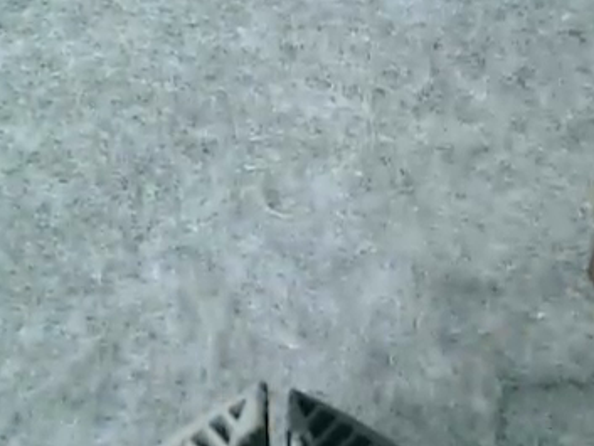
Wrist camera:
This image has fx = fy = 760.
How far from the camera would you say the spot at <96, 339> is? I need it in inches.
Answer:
7.0 in
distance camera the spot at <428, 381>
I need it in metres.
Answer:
0.177 m
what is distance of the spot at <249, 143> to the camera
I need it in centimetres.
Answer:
20.9 cm
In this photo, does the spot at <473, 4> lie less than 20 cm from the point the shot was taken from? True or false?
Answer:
false
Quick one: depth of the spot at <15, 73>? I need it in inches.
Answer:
8.5 in
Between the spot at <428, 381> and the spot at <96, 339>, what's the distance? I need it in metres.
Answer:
0.078 m
